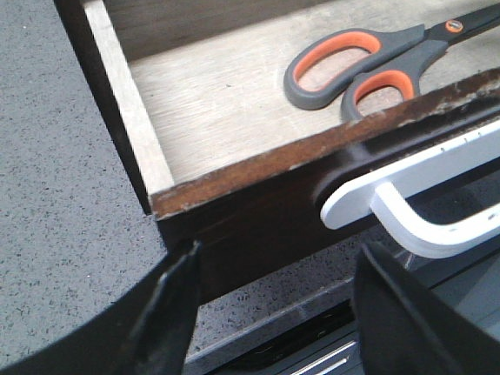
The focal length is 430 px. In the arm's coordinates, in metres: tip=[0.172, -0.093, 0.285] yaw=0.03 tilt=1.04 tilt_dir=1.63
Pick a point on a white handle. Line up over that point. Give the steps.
White handle: at (435, 193)
Going straight down, the gripper lands at: (278, 345)
Offset right in the picture ≈ 0.069 m
Offset up in the picture ≈ 0.056 m
Picture right, in the arm's axes = (cos(yaw), sin(yaw)) = (cos(0.03), sin(0.03)) = (1.000, 0.030)
Picture up, in the arm's axes = (-sin(yaw), cos(yaw)) = (-0.030, 1.000)
Move = offset right * picture right + offset up * picture up = 0.069 * (1.000, 0.030) + 0.056 * (-0.030, 1.000) = (0.067, 0.058) m
Goal = tip + move = (0.172, -0.093) + (0.067, 0.058) = (0.239, -0.035) m
Distance to move = sqrt(0.067^2 + 0.058^2) = 0.089 m
Lined up to begin with (within 0.02 m)? 0.089 >= 0.02, so no
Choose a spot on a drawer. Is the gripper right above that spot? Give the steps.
Drawer: at (262, 193)
Going straight down, the gripper lands at: (278, 345)
Offset right in the picture ≈ -0.005 m
Offset up in the picture ≈ 0.025 m
Picture right, in the arm's axes = (cos(yaw), sin(yaw)) = (cos(0.03), sin(0.03)) = (1.000, 0.030)
Picture up, in the arm's axes = (-sin(yaw), cos(yaw)) = (-0.030, 1.000)
Move = offset right * picture right + offset up * picture up = -0.005 * (1.000, 0.030) + 0.025 * (-0.030, 1.000) = (-0.006, 0.025) m
Goal = tip + move = (0.172, -0.093) + (-0.006, 0.025) = (0.166, -0.068) m
Distance to move = sqrt((-0.006)^2 + 0.025^2) = 0.026 m
Lined up (within 0.02 m)? 0.026 >= 0.02, so no
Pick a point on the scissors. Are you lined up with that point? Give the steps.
Scissors: at (391, 56)
Going straight down, the gripper lands at: (278, 345)
Offset right in the picture ≈ 0.069 m
Offset up in the picture ≈ 0.166 m
Picture right, in the arm's axes = (cos(yaw), sin(yaw)) = (cos(0.03), sin(0.03)) = (1.000, 0.030)
Picture up, in the arm's axes = (-sin(yaw), cos(yaw)) = (-0.030, 1.000)
Move = offset right * picture right + offset up * picture up = 0.069 * (1.000, 0.030) + 0.166 * (-0.030, 1.000) = (0.064, 0.168) m
Goal = tip + move = (0.172, -0.093) + (0.064, 0.168) = (0.236, 0.075) m
Distance to move = sqrt(0.064^2 + 0.168^2) = 0.180 m
Lined up (within 0.02 m)? 0.180 >= 0.02, so no
